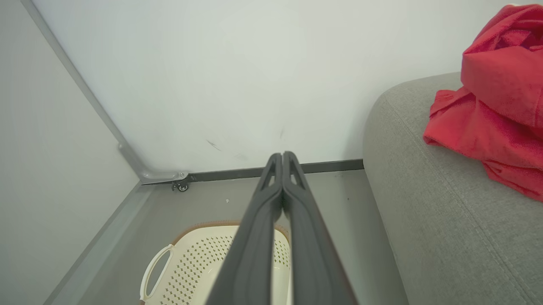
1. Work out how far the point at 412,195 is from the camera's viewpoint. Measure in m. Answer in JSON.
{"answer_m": 0.300}
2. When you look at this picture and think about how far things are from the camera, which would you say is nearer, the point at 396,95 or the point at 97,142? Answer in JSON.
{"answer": "point at 396,95"}
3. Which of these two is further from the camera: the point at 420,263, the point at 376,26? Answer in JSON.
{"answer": "point at 376,26"}
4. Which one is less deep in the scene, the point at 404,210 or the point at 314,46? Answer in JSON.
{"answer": "point at 404,210"}
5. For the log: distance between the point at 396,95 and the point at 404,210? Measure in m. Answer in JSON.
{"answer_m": 0.240}
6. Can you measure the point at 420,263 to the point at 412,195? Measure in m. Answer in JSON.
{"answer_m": 0.092}
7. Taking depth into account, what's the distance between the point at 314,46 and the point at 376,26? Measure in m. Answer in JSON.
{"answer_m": 0.144}
